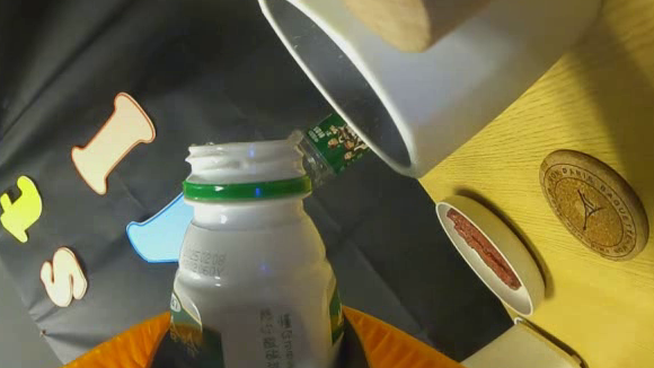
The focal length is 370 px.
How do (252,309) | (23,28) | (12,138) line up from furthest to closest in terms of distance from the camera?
1. (12,138)
2. (23,28)
3. (252,309)

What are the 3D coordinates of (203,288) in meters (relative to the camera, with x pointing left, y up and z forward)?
(0.033, -0.033, 0.094)

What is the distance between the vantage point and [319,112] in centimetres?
73.0

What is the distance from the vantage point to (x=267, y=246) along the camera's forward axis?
9.7cm

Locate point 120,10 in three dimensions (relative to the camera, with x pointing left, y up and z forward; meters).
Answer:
(0.491, 0.489, 0.707)

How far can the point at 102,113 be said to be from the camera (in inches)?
31.73

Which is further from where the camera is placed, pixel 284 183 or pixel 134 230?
pixel 134 230

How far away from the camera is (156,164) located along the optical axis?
0.79 metres

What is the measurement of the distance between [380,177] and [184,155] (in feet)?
1.41

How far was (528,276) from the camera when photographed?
274 mm

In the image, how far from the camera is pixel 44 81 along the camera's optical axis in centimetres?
75.4

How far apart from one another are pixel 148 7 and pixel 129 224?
0.62m

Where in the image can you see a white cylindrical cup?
(492, 75)

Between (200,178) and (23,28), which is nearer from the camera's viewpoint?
(200,178)

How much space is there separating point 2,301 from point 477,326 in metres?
1.51

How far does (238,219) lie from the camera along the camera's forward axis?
9.6 cm

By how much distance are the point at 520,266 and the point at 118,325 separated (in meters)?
0.97

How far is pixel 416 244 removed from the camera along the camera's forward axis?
0.70 metres
